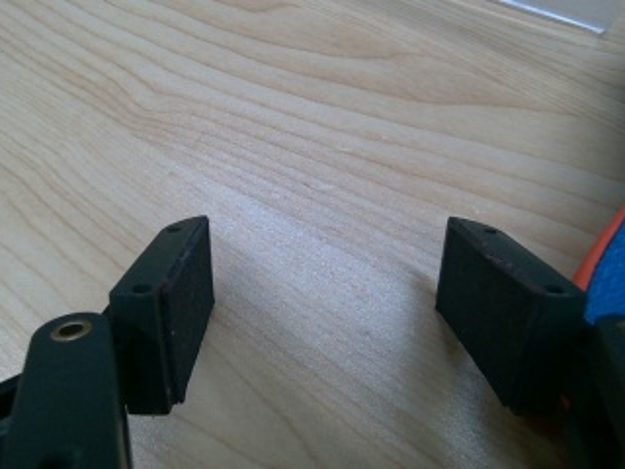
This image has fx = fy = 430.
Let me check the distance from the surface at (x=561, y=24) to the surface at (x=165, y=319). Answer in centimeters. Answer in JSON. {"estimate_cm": 18.2}
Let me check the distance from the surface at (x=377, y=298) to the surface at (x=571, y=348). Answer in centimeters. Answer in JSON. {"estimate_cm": 4.7}
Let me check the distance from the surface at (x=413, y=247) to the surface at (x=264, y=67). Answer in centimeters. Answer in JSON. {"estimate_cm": 8.2}
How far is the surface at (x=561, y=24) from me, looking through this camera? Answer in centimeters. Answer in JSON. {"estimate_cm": 16.6}
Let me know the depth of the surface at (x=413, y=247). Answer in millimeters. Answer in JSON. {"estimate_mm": 117}
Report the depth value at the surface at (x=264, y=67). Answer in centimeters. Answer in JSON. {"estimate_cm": 14.8}
